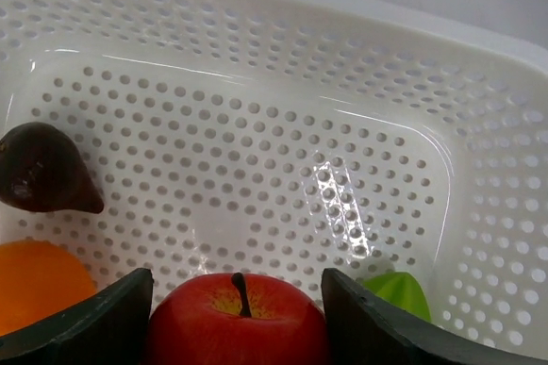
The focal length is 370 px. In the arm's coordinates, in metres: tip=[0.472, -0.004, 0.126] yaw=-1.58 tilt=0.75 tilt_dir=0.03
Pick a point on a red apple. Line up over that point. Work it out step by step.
Red apple: pixel (237, 363)
Spot straight below the gripper: (236, 274)
Error right in the picture ~ 0.003 m
Error up in the picture ~ -0.011 m
Picture right, in the arm's axes = (cos(yaw), sin(yaw)) = (cos(-1.58), sin(-1.58)) = (-0.009, -1.000)
Picture up, in the arm's axes = (-sin(yaw), cos(yaw)) = (1.000, -0.009)
Move = error right * picture right + error up * picture up = 0.003 * (-0.009, -1.000) + (-0.011) * (1.000, -0.009) = (-0.011, -0.003) m
Target = tip + move = (0.472, -0.004) + (-0.011, -0.003) = (0.461, -0.007) m
Distance to move = sqrt((-0.011)**2 + (-0.003)**2) = 0.011 m
Lined up before moving (within 0.02 m)? 0.011 < 0.02, so yes
